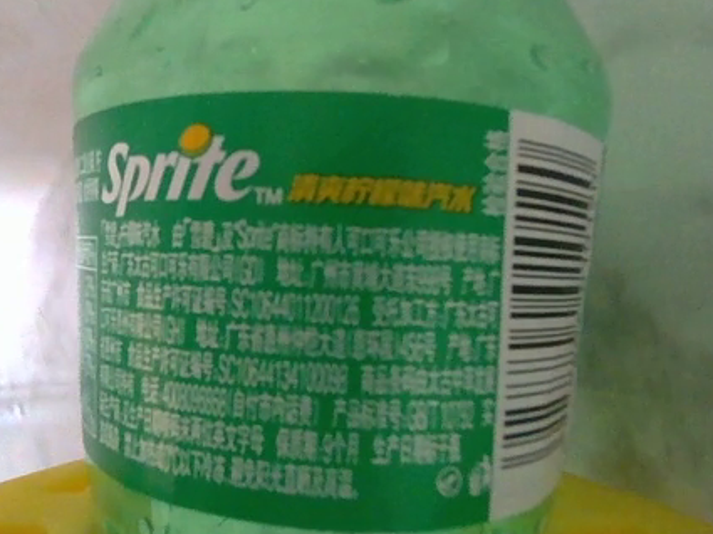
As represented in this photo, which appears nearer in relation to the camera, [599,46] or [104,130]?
[104,130]

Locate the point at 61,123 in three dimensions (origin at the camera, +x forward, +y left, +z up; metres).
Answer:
(0.260, 0.122, 0.059)

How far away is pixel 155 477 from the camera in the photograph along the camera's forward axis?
62 mm

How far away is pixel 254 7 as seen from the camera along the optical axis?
0.193 feet

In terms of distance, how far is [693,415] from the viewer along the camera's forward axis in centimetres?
8.4

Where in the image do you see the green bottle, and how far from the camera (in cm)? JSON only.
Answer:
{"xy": [333, 244], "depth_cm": 5.7}

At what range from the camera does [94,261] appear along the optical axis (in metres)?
0.067

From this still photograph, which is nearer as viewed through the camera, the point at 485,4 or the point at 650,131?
the point at 485,4

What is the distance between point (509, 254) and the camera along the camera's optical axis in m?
0.062

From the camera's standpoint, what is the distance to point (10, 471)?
1.125 feet

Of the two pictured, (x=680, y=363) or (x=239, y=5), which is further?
(x=680, y=363)

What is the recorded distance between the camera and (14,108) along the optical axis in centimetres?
24.4

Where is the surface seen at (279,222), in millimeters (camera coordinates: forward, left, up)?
(57, 7, 4)

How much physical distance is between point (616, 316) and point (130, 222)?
6.5cm

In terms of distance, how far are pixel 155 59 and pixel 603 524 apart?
6.7 cm

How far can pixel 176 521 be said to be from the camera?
0.061m

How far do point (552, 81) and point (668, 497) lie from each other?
5.5 cm
